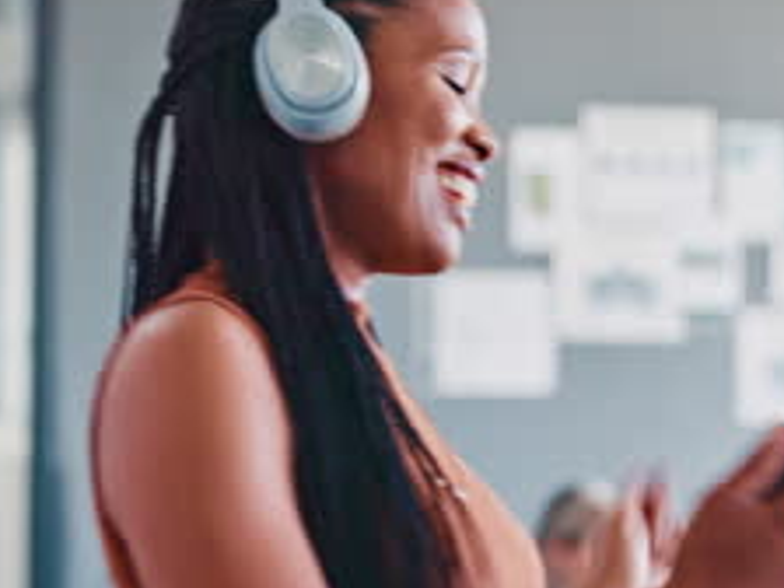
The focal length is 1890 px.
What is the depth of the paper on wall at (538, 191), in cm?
411.3
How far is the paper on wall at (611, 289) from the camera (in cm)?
418.8
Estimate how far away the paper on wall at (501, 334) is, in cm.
411.3
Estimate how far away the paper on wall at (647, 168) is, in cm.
421.9
